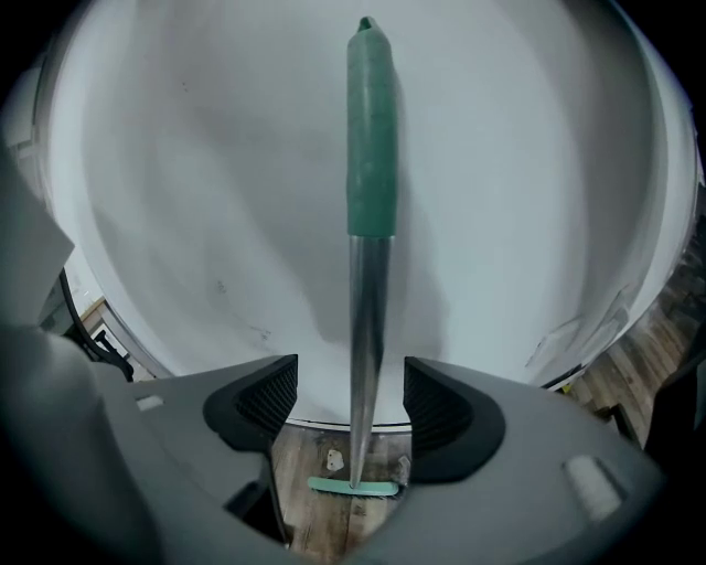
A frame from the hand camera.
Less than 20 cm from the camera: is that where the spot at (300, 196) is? Yes.
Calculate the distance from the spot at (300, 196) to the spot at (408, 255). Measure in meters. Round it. 0.07
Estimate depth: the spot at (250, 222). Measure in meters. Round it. 0.10
